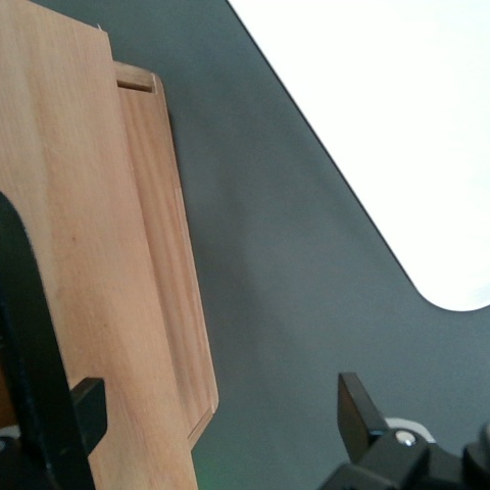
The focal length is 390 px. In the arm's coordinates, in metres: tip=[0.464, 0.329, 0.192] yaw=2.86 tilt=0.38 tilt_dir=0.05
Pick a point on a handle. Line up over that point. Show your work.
Handle: pixel (3, 296)
Going straight down, the gripper lands at: (317, 249)
Offset right in the picture ≈ -0.019 m
Offset up in the picture ≈ 0.059 m (measured parallel to the ground, though from here the point appears below the landing spot)
Picture right, in the arm's axes = (cos(yaw), sin(yaw)) = (cos(2.86), sin(2.86)) = (-0.961, 0.278)
Picture up, in the arm's axes = (-sin(yaw), cos(yaw)) = (-0.278, -0.961)
Move = offset right · picture right + offset up · picture up = -0.019 · (-0.961, 0.278) + 0.059 · (-0.278, -0.961) = (0.002, -0.062) m
Target = tip + move = (0.464, 0.329) + (0.002, -0.062) = (0.466, 0.267) m
Distance to move = √(0.002² + (-0.062)²) = 0.062 m
Already lined up (within 0.02 m)? 0.062 ≥ 0.02, so no
